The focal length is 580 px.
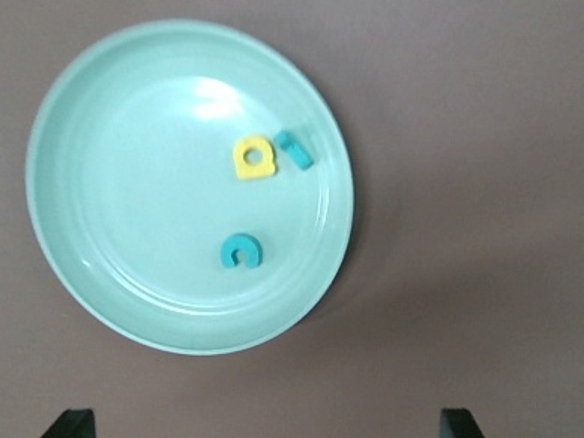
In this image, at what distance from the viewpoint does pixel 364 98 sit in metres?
0.340

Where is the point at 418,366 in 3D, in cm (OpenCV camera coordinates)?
(8.0, 9.4, 37.0)

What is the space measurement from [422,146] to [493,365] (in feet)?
0.475

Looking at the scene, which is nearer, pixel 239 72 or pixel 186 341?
pixel 239 72

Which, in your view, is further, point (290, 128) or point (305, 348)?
point (305, 348)

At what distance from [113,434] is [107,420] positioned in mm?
11

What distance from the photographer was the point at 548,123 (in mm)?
327

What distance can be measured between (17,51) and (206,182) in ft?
0.480

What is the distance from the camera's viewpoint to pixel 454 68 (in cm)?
32.8

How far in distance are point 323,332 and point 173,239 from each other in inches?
4.42

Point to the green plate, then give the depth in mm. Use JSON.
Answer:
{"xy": [122, 210], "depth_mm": 370}

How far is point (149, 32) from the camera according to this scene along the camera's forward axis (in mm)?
326

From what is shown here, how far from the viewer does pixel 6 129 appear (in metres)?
0.378

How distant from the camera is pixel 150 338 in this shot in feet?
1.208

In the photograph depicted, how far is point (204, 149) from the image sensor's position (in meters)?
0.355

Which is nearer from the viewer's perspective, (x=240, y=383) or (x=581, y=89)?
(x=581, y=89)

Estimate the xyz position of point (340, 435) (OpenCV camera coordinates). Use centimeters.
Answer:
(3.2, 14.4, 38.9)

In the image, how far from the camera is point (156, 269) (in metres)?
0.375
